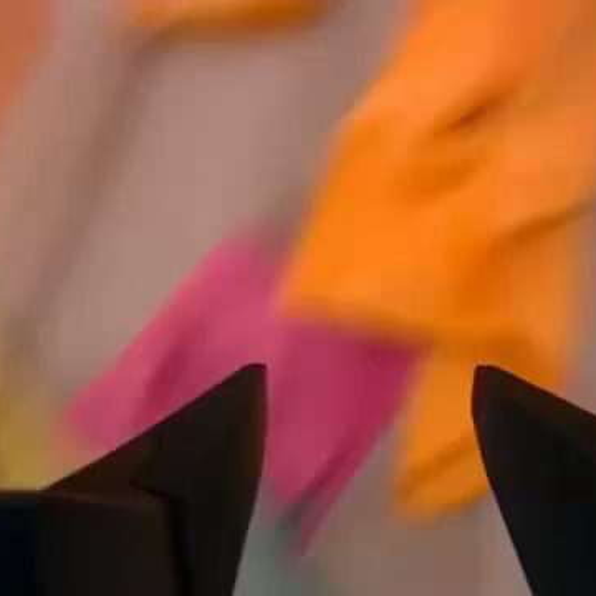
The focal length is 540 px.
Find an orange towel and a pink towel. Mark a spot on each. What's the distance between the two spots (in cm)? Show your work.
Orange towel: at (439, 254), depth ≈ 29.3 cm
Pink towel: at (219, 330), depth ≈ 29.3 cm
Difference in the image plane ≈ 12.7 cm
Depth difference = 29.3 − 29.3 = 0.0 cm
Distance = √(difference in the image plane² + depth difference²) = √(12.7² + 0.0²) = 12.7 cm
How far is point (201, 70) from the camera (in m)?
0.374
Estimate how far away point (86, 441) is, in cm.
28.1
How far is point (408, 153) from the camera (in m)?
0.313
